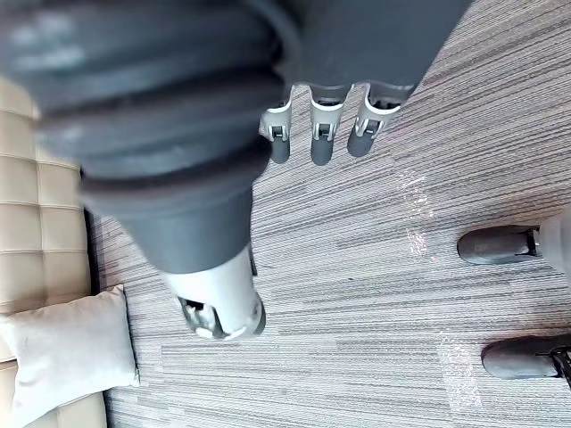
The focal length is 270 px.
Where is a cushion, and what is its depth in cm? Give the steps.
Pixel: (72, 349)
Edges: (53, 305), (77, 399)
Size in pixels = sqrt((77 - 53)^2 + (399 - 305)^2) = 97 px
True size ≈ 36.4 cm
Distance from the camera = focal length * true size / size in pixels = 270 * 36.4 / 97 = 101.3 cm
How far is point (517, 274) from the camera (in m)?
0.468
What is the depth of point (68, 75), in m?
0.051
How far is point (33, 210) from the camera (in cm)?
111.8
